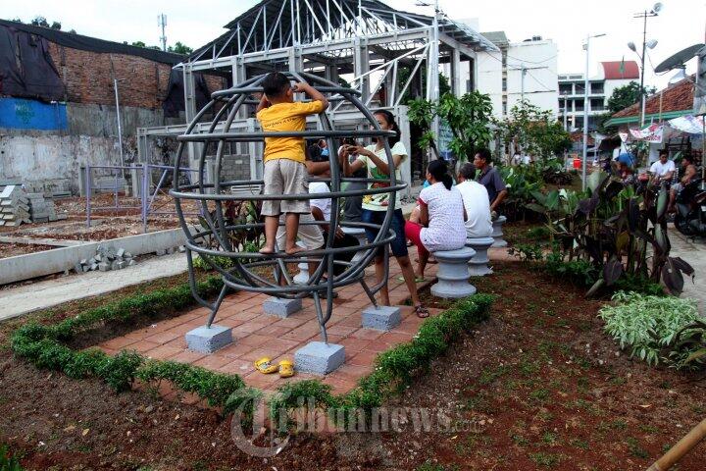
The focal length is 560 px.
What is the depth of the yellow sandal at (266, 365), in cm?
358.2
